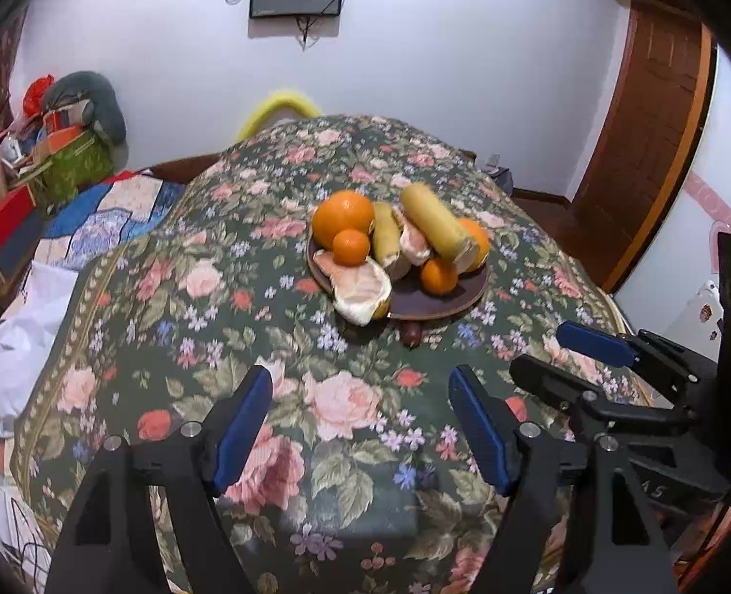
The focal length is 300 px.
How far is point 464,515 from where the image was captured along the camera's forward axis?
140mm

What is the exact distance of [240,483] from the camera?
0.471ft

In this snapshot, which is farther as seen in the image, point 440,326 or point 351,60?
point 351,60

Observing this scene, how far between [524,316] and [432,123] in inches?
59.02

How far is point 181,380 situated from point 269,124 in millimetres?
1415

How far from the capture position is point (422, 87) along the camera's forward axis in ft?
4.048

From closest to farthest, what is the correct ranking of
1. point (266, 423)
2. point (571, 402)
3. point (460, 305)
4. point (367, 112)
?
1. point (571, 402)
2. point (266, 423)
3. point (460, 305)
4. point (367, 112)

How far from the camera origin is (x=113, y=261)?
282 millimetres

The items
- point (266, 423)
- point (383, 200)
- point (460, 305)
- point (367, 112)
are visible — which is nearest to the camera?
point (266, 423)

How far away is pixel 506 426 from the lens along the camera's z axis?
0.076 metres

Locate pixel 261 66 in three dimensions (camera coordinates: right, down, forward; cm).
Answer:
(-47.8, -105.8, 100.4)

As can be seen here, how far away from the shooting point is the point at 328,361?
0.227 metres

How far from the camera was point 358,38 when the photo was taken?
3.250ft

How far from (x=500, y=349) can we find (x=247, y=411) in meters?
0.226

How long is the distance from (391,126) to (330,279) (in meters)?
0.563

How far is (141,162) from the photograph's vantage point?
1148 mm

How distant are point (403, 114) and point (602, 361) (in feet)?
5.112

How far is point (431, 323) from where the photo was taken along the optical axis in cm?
26.6

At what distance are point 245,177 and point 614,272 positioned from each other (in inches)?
59.89

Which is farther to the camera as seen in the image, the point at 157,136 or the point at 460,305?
the point at 157,136

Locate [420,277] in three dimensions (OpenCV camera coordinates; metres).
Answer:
(0.057, -0.020, 0.305)

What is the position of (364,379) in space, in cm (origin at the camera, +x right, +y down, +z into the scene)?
(-0.1, 6.2, 21.8)
